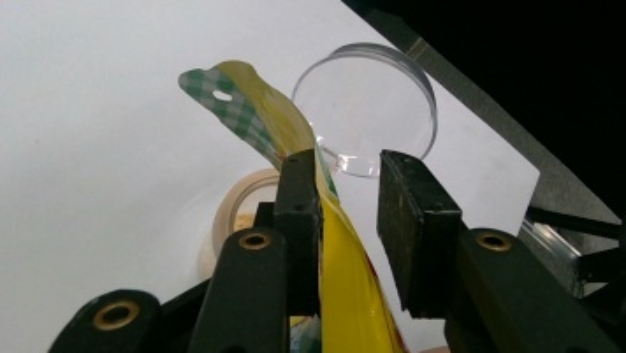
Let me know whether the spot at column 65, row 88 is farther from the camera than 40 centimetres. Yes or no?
no
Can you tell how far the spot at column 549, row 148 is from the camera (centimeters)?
about 120.1 centimetres
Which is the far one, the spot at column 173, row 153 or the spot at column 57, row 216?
the spot at column 173, row 153
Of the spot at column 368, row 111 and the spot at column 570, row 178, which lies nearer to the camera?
the spot at column 368, row 111
